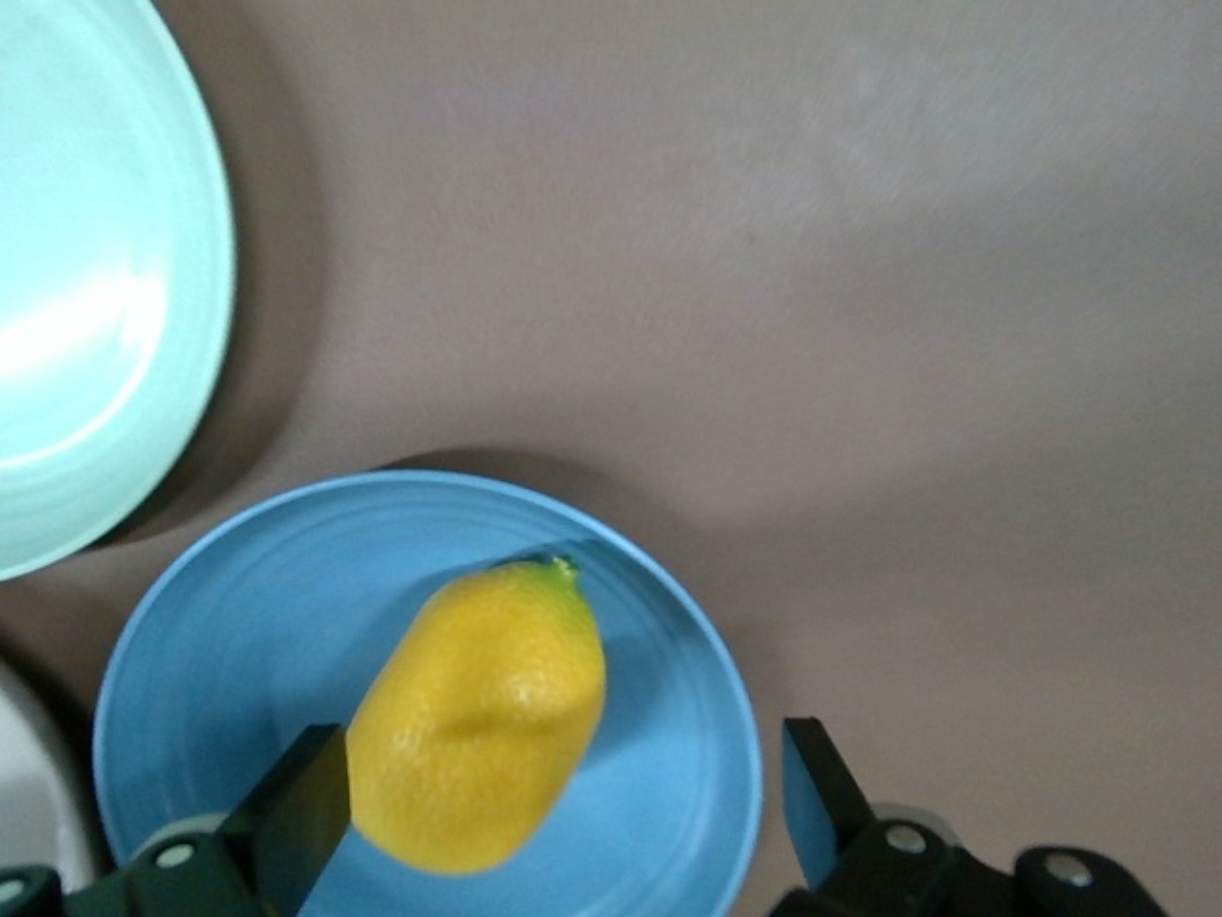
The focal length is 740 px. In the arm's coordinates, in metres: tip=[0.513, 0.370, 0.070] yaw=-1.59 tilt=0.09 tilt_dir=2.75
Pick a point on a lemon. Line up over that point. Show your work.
Lemon: at (480, 717)
Going straight down, the gripper lands at: (574, 680)
Gap right in the image: about -0.022 m
Gap up in the image: about -0.004 m
Image right, in the arm's axes = (cos(yaw), sin(yaw)) = (cos(-1.59), sin(-1.59)) = (-0.019, -1.000)
Image up, in the arm's axes = (-sin(yaw), cos(yaw)) = (1.000, -0.019)
Move = gap right * image right + gap up * image up = -0.022 * (-0.019, -1.000) + (-0.004) * (1.000, -0.019) = (-0.004, 0.022) m
New position = tip + move = (0.513, 0.370) + (-0.004, 0.022) = (0.509, 0.392) m
Length of the move = sqrt((-0.004)^2 + 0.022^2) = 0.022 m
Lined up before the move (within 0.02 m)? 0.022 >= 0.02, so no
